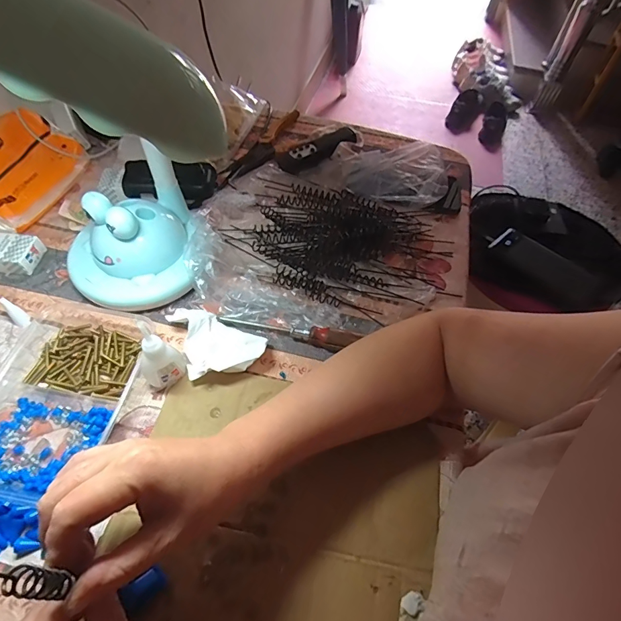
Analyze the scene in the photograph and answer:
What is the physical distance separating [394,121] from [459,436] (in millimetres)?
2198

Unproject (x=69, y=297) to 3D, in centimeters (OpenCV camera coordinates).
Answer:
(-25.4, -1.4, 42.1)

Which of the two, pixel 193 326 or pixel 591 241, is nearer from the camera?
pixel 193 326

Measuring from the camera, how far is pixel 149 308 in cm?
41.3

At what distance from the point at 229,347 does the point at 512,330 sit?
235 mm

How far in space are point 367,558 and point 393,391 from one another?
0.125 metres

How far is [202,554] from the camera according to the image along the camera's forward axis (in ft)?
0.961

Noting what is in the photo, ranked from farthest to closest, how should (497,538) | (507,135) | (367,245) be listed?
(507,135) → (367,245) → (497,538)

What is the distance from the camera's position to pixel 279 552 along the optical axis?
29.7 cm

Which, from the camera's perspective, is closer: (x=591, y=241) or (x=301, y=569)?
(x=301, y=569)

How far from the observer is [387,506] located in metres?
0.324

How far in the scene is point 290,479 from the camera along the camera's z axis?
328 millimetres

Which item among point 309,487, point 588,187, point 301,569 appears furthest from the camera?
point 588,187

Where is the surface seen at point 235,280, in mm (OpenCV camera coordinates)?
(-81, -32, 430)

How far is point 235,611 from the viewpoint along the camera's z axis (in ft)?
0.901

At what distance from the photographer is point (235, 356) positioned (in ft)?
1.187

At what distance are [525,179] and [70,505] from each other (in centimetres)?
221.3

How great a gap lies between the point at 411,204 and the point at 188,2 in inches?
25.83

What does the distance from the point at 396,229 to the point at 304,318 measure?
0.578 feet

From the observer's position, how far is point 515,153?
2.061m

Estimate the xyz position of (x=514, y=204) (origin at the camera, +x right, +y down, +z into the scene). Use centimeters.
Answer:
(34.1, -17.7, 66.9)

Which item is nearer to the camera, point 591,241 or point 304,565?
point 304,565

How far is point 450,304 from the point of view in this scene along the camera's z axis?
0.446m
